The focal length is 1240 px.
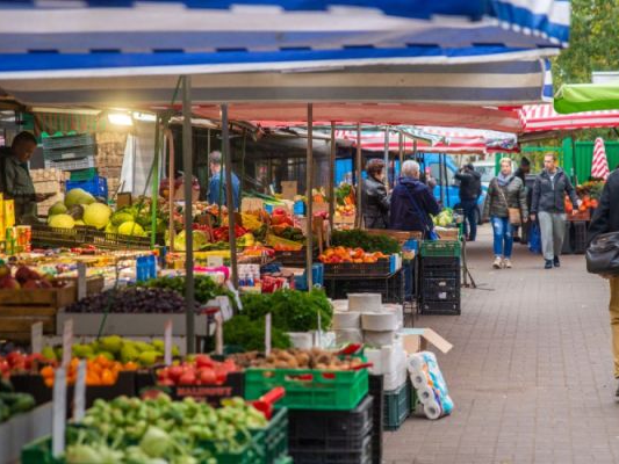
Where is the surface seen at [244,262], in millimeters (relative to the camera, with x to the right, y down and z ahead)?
(-580, 275, 11087)

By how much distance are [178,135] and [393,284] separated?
10.00 metres

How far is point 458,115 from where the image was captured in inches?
473

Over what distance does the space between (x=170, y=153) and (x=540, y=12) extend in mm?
7767

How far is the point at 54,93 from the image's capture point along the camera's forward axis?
8577 mm

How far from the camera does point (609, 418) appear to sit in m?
9.11

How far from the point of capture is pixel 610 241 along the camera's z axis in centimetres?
930

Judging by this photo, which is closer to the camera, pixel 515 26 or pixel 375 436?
pixel 515 26

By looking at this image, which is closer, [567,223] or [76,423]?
[76,423]

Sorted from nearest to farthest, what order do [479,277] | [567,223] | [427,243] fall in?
[427,243] < [479,277] < [567,223]

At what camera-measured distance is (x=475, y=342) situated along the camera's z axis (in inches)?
524

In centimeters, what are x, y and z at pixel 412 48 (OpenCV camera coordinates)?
(54, -96, 647)

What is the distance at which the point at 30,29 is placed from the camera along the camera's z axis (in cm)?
524

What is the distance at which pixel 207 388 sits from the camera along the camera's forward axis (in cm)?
555

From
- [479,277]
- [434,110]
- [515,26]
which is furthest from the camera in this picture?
[479,277]

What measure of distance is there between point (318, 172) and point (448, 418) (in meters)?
23.2

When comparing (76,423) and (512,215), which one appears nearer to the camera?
(76,423)

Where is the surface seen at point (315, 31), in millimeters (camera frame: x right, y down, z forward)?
(25, -844, 5220)

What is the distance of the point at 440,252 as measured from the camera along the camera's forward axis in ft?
51.2

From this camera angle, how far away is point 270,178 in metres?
29.1

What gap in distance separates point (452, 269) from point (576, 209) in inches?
381

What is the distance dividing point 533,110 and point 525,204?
8.21ft

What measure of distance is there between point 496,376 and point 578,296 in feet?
24.6
